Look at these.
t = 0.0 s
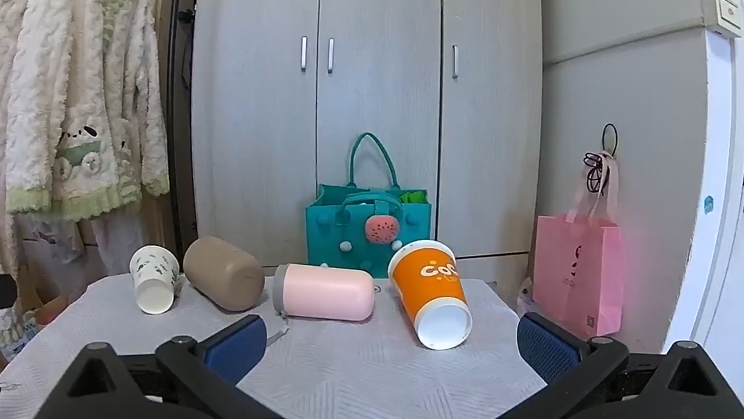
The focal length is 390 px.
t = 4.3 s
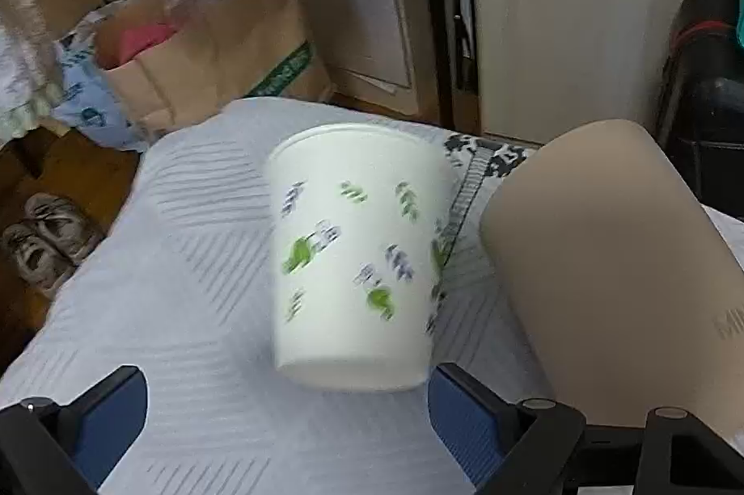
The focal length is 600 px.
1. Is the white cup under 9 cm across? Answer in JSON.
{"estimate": true}
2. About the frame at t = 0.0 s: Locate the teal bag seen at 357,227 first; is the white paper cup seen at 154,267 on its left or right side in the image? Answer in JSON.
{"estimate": "left"}
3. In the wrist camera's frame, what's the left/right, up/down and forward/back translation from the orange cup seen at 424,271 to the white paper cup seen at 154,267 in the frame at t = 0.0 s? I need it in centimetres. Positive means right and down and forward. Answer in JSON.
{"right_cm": -33.7, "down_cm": -0.1, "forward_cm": -1.6}
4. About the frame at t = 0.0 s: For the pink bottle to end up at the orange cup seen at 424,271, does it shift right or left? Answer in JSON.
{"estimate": "right"}
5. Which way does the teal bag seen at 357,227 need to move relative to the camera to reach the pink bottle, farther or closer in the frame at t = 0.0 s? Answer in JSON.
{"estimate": "closer"}
